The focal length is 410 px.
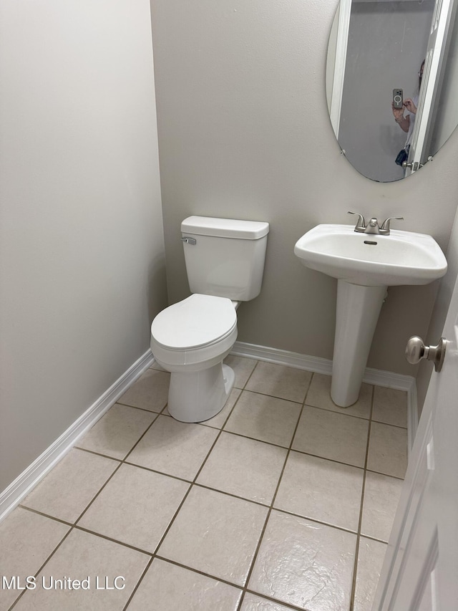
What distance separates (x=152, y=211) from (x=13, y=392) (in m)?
1.09

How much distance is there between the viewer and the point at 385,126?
1664 mm

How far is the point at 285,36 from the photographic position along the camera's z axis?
167 centimetres

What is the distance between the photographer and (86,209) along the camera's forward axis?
5.24 feet

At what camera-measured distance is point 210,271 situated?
6.63 feet

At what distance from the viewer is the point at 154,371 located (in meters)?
2.19

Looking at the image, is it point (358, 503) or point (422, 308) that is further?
point (422, 308)

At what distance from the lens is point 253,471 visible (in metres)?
1.59

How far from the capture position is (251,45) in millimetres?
1724

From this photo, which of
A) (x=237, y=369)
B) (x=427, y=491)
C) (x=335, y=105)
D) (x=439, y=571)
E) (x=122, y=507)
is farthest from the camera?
(x=237, y=369)

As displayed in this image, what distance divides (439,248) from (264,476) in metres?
1.10

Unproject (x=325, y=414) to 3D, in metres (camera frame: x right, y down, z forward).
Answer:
(0.44, 0.50, 1.89)

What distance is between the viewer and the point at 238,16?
5.58ft

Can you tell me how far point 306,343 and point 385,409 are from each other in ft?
1.62

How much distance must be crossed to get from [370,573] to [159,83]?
210 cm

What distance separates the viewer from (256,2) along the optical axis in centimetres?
166

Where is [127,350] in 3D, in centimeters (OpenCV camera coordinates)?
(-50, 22, 203)

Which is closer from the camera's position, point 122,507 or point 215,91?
point 122,507

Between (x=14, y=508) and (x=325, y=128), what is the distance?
6.17 feet

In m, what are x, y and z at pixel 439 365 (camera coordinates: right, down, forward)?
(0.36, 0.10, 0.71)

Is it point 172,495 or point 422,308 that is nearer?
point 172,495

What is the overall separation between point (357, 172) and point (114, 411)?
1.51 meters

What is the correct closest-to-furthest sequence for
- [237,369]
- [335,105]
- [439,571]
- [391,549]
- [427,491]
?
[439,571] < [427,491] < [391,549] < [335,105] < [237,369]
